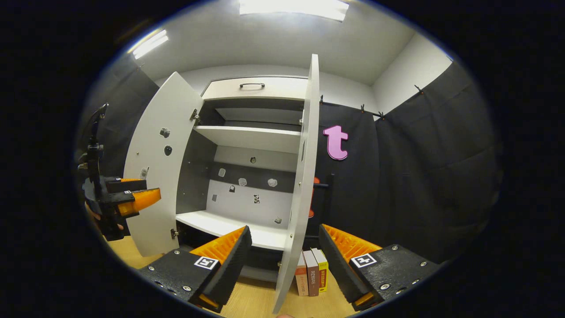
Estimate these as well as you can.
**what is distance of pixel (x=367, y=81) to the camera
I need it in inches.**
The depth is 53.1 inches.

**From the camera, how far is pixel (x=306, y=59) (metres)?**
Somewhere near 1.458 metres.

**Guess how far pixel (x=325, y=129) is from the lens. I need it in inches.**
Looks like 29.4 inches.

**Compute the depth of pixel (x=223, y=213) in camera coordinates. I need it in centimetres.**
Estimated at 57.1 centimetres.

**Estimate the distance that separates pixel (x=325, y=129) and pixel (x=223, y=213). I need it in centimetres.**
That's roughly 72.1 centimetres.

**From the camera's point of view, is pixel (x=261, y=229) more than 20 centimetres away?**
Yes

